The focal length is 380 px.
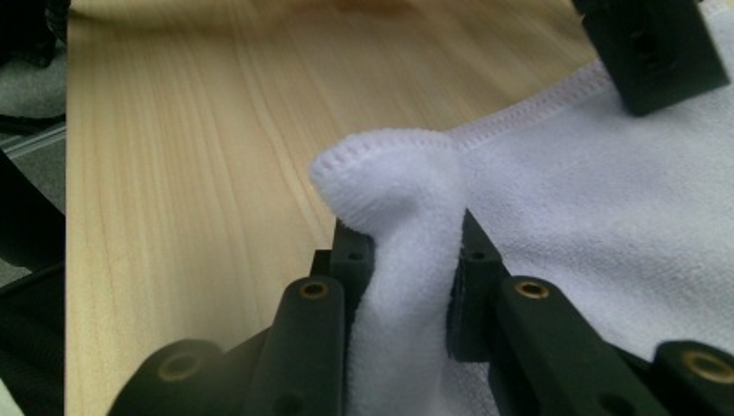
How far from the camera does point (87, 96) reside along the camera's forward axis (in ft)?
0.58

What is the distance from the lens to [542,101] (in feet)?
0.48

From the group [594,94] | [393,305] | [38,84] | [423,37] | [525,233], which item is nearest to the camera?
[393,305]

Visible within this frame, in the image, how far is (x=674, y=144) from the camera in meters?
0.12

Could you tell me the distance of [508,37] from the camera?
16.8 centimetres

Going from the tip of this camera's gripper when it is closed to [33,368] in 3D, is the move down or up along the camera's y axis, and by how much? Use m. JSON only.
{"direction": "down", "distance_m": 0.074}

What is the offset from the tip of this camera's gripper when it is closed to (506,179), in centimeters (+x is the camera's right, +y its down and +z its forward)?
(3.5, -1.5, 0.5)

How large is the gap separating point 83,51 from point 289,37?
0.11 metres

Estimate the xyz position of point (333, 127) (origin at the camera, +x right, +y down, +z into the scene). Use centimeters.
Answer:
(-1.3, -3.2, 15.0)

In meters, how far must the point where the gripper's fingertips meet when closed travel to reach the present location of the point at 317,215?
0.03

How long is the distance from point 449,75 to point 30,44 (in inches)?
76.30

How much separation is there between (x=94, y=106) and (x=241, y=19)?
0.08 meters

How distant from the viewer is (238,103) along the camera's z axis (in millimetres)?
164

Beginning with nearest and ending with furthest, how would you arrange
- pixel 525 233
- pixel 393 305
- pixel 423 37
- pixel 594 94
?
pixel 393 305 < pixel 525 233 < pixel 594 94 < pixel 423 37

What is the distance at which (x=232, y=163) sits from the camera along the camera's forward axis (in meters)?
0.15

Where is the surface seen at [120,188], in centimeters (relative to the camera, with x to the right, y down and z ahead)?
(-9.7, -0.8, 14.7)

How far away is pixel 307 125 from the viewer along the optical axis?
0.501 feet

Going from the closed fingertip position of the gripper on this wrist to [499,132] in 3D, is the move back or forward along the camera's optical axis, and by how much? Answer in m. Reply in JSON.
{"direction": "forward", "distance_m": 0.027}

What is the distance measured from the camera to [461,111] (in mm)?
148

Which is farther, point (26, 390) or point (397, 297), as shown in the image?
point (26, 390)

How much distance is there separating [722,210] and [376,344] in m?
0.12

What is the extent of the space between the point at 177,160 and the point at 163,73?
0.06 m

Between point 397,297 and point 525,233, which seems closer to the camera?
point 397,297

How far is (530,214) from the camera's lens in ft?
0.35

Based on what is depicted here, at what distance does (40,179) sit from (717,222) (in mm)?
1488

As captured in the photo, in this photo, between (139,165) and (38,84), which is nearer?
(139,165)

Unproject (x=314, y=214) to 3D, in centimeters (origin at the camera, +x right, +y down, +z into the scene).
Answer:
(-1.8, 0.2, 13.2)
